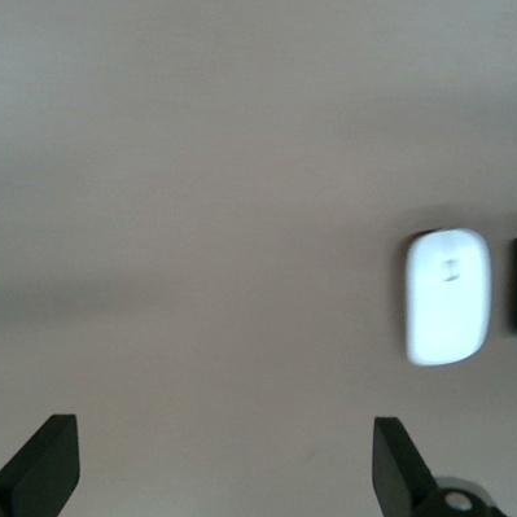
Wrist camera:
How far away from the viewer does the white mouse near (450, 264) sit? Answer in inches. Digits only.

14.4

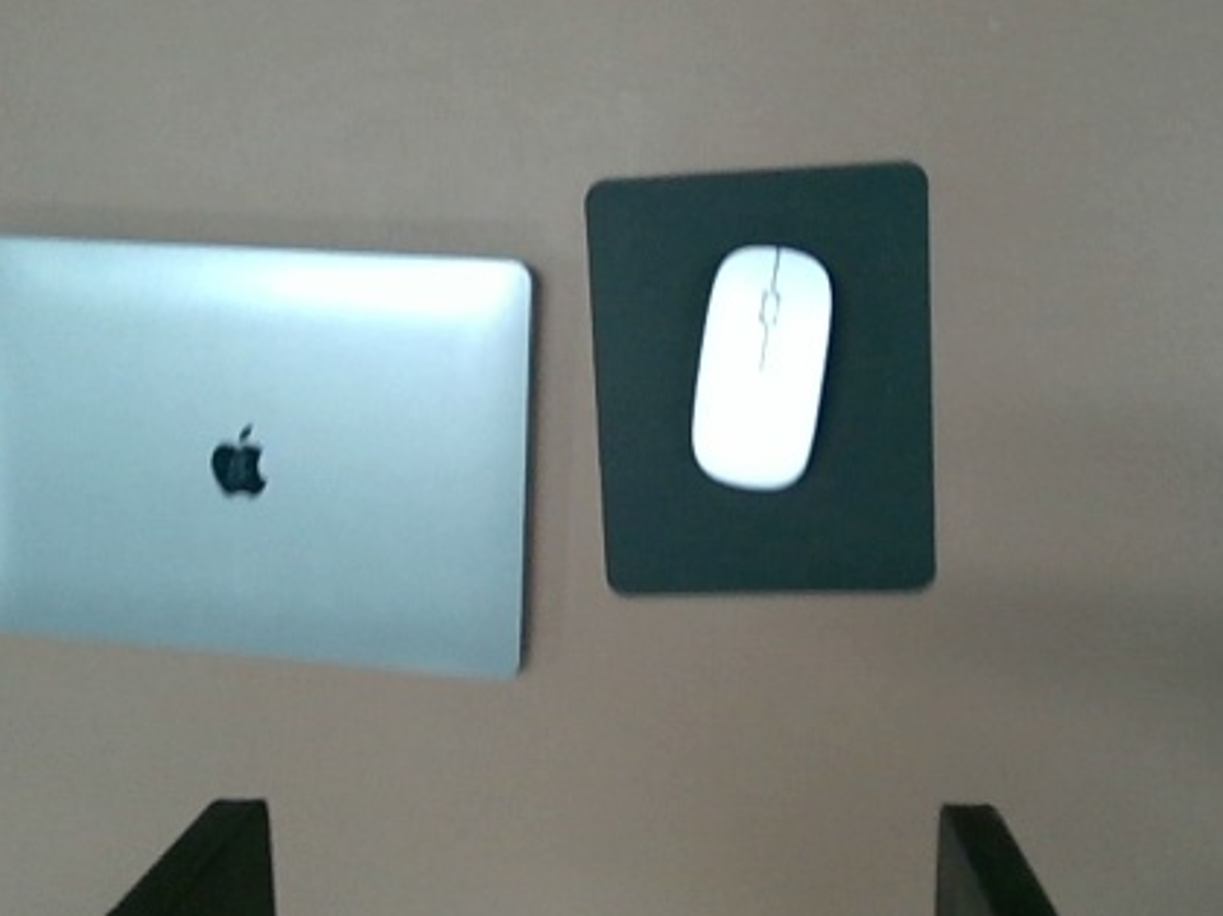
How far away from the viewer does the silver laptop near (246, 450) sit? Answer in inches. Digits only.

22.8

